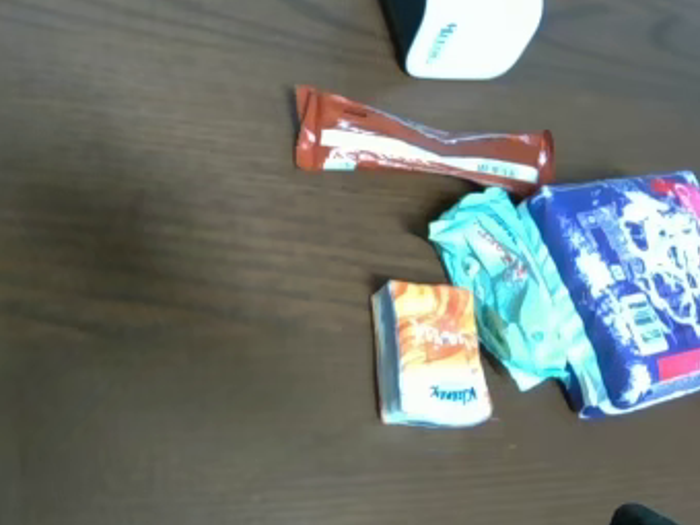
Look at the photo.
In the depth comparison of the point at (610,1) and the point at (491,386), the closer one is the point at (491,386).
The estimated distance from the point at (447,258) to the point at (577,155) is 16.0 cm.
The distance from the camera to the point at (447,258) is 39.8 cm.
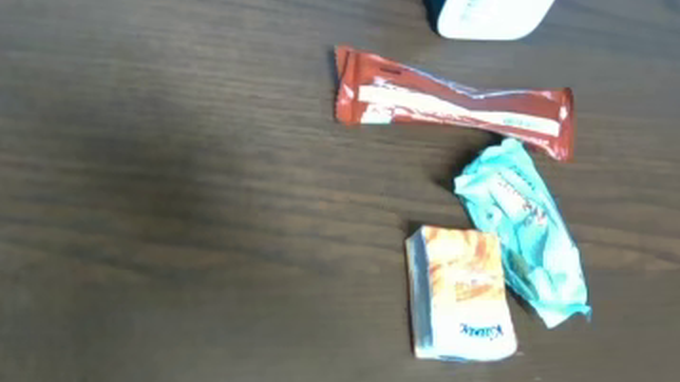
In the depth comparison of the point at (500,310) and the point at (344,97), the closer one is the point at (500,310).
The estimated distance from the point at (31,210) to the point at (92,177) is 3.6 cm.
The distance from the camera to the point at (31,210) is 31.7 cm.
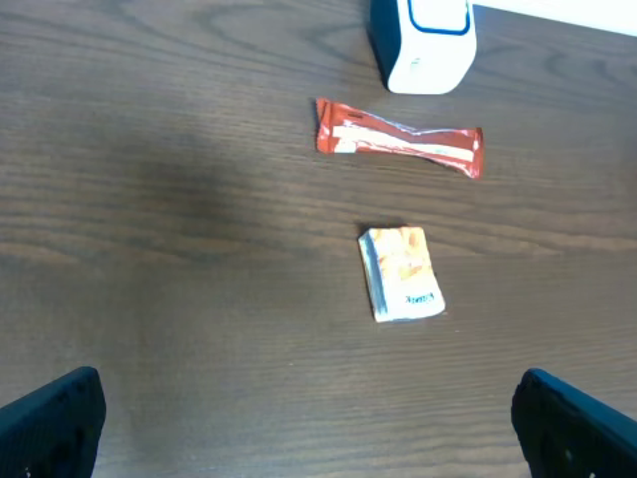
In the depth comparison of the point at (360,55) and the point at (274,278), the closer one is the point at (274,278).
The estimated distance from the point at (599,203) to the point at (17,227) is 56.3 cm.
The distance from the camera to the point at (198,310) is 31.3 cm.
